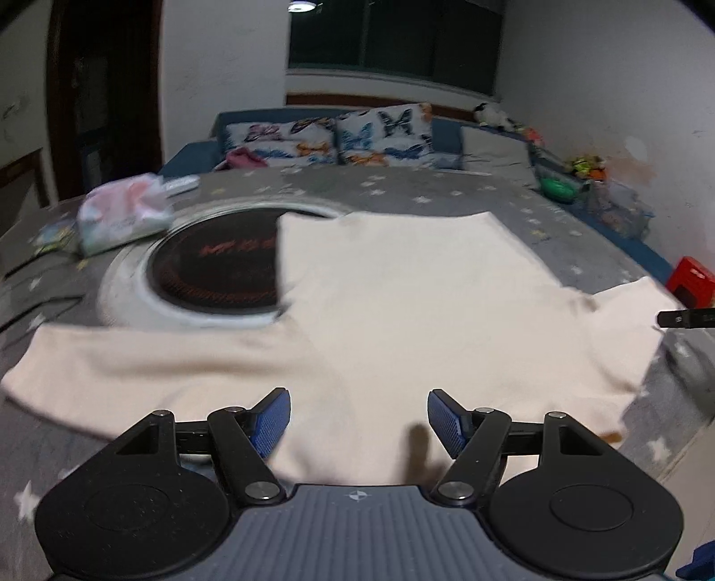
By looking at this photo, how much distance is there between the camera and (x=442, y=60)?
2.29m

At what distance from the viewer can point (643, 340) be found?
0.24m

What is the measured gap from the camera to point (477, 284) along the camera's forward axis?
29.2cm

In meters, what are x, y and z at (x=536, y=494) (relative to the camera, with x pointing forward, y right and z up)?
(0.054, 0.036, -0.037)

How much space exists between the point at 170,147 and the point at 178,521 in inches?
86.29

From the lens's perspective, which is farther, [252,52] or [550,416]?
[252,52]

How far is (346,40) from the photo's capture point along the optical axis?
6.621 feet

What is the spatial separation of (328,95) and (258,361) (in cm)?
225.6

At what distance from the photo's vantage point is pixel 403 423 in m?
0.17

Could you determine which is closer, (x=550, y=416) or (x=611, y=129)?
(x=550, y=416)

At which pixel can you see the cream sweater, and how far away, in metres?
[402, 304], 0.256 metres

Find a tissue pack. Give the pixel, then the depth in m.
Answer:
(125, 212), 0.299 m

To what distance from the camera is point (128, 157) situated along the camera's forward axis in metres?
2.56

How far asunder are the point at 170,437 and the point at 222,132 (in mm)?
1936

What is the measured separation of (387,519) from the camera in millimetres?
53

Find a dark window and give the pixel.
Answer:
(393, 40)

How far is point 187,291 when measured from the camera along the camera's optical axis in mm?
264

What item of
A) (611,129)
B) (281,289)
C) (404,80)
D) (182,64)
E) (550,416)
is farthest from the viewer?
(404,80)

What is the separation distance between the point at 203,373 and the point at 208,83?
6.698ft

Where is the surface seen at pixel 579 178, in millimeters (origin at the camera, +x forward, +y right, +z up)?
(1821, 1553, 963)

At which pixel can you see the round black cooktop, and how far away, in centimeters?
(214,277), 28.4 centimeters
